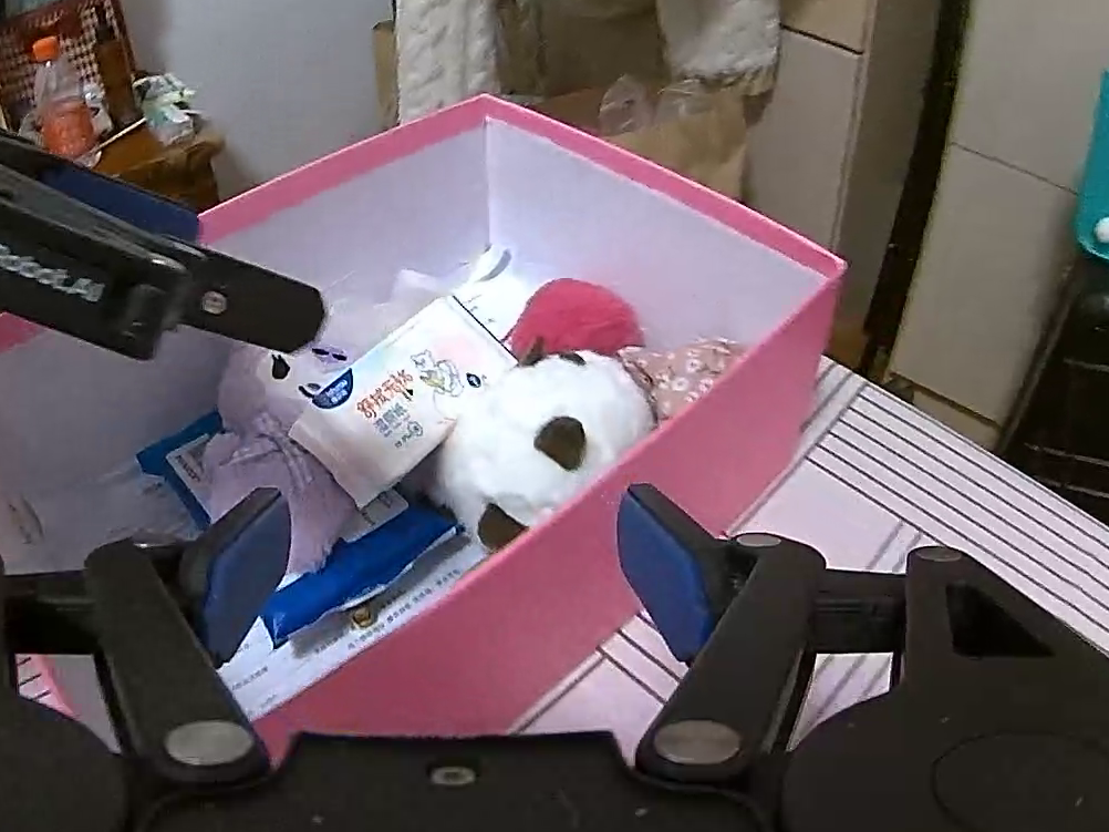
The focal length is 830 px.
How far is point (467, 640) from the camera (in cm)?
20.6
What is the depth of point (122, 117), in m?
1.006
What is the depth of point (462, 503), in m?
0.298
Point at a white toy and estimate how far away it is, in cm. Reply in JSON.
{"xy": [532, 439], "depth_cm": 27.8}
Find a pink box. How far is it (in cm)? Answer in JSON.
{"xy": [41, 409], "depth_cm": 31.1}
